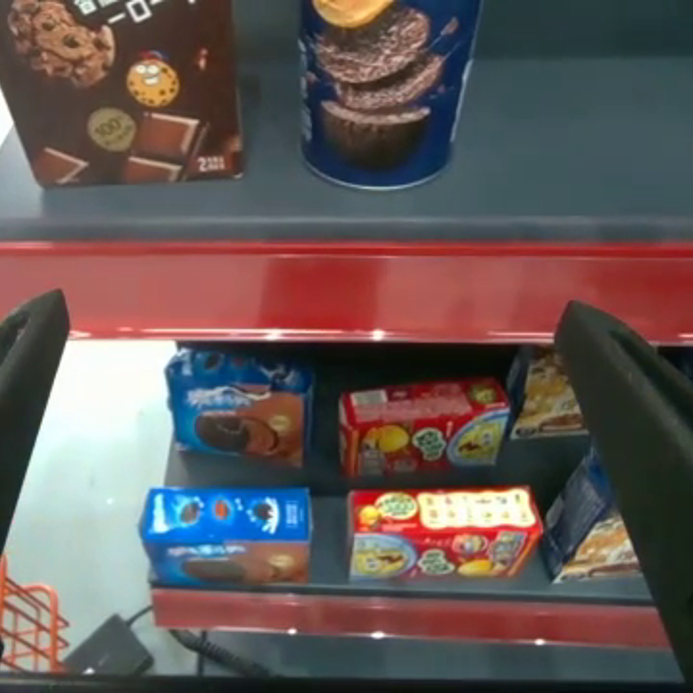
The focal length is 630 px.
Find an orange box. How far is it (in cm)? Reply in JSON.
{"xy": [447, 532], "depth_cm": 46.6}
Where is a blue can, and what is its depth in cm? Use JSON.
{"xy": [384, 47], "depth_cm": 20.3}
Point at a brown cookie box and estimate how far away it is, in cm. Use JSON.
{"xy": [114, 68], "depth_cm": 21.7}
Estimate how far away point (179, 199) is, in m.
0.246
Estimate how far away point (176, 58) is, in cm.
21.5
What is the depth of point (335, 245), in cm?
23.1
